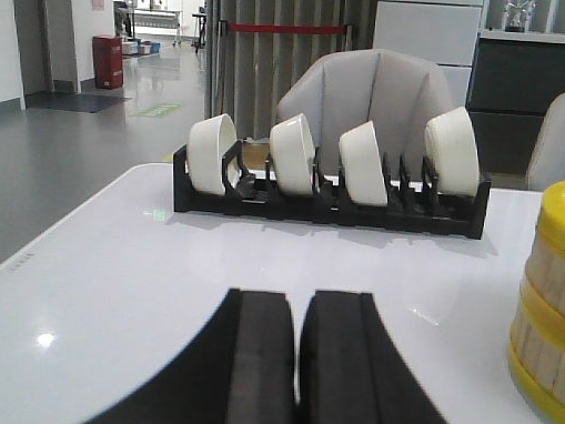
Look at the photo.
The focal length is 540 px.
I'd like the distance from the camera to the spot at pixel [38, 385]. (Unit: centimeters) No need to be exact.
Approx. 40 centimeters.
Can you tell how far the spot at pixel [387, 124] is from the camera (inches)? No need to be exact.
Approx. 60 inches.
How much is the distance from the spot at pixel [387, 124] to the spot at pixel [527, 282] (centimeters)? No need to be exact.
Approx. 114 centimeters.
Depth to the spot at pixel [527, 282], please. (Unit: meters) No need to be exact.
Approx. 0.42 meters.
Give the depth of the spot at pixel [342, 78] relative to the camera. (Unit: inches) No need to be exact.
Approx. 61 inches.
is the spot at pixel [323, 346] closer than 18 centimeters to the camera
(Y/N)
Y.
